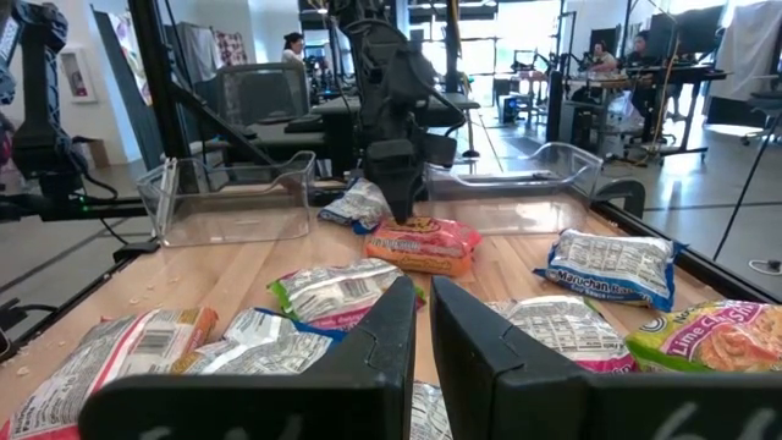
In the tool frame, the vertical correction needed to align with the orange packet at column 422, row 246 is 14cm down.
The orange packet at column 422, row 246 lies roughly 38cm from the fingertips.
